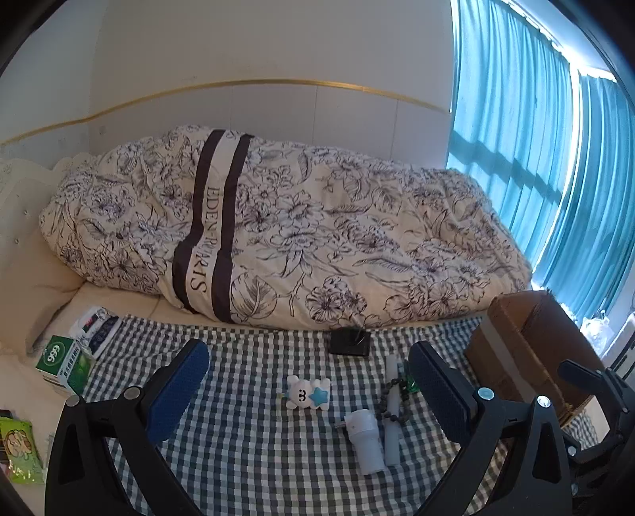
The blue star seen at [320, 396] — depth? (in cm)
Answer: 32.1
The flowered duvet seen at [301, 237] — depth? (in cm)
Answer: 59.9
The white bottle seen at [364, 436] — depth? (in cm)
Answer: 27.3
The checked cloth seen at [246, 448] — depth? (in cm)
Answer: 27.3
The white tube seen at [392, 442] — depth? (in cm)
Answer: 28.1
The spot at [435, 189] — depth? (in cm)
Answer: 67.0
